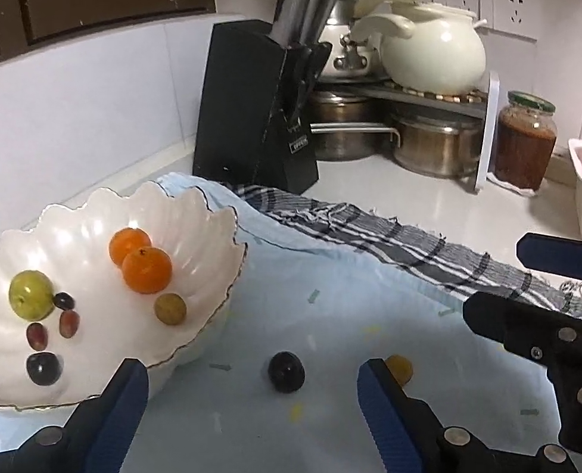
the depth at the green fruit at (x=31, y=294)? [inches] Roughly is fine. 11 in
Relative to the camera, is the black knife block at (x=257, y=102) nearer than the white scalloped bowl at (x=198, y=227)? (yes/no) No
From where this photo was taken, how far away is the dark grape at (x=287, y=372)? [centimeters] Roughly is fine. 24 cm
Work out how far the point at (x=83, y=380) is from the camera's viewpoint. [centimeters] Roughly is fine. 24 cm
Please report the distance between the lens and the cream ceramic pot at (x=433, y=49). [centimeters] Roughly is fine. 41 cm
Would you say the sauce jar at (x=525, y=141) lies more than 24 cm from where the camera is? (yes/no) Yes
